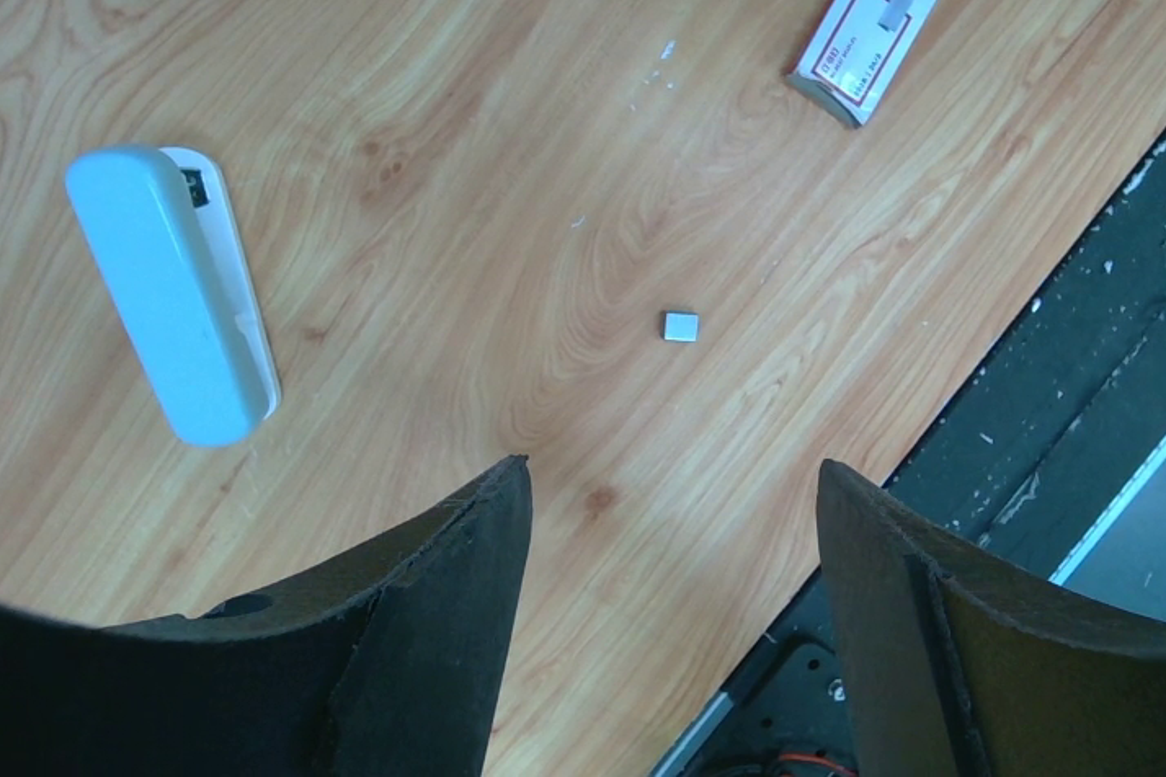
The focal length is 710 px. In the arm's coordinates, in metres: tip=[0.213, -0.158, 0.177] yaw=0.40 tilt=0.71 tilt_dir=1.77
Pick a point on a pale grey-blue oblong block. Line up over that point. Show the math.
Pale grey-blue oblong block: at (173, 294)
Spot straight below the gripper: (607, 353)
Gap right in the image ≈ -0.147 m
Gap up in the image ≈ 0.030 m
Image right, in the arm's axes = (cos(yaw), sin(yaw)) = (cos(0.40), sin(0.40)) = (0.921, 0.389)
Image up, in the arm's axes = (-sin(yaw), cos(yaw)) = (-0.389, 0.921)
Move = gap right × image right + gap up × image up = -0.147 × (0.921, 0.389) + 0.030 × (-0.389, 0.921) = (-0.147, -0.030) m
Goal = tip + move = (0.213, -0.158) + (-0.147, -0.030) = (0.066, -0.188) m
Distance to move = √((-0.147)² + (-0.030)²) = 0.150 m
Lined up before the move (within 0.02 m)? 0.150 ≥ 0.02, so no
